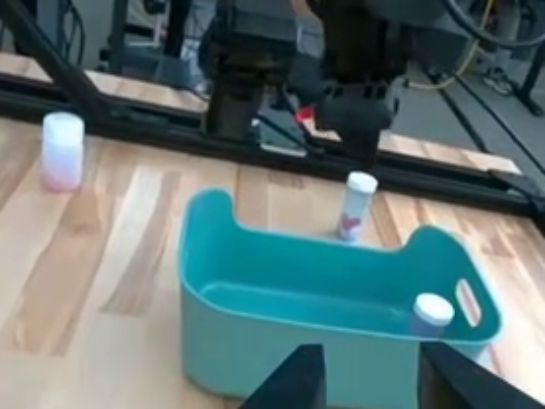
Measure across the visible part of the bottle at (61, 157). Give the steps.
Physical size: about 6.6 cm
Edges: (61, 113), (61, 191)
Apparent size = 191 - 113 = 78 px
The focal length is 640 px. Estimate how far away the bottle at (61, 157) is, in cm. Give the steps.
Depth = focal length * physical size / apparent size = 640 * 6.6 / 78 = 54.2 cm
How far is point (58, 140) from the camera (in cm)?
52.7
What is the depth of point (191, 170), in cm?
64.2
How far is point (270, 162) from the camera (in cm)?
68.3
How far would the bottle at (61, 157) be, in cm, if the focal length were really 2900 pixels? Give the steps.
Depth = focal length * physical size / apparent size = 2900 * 6.6 / 78 = 245.4 cm
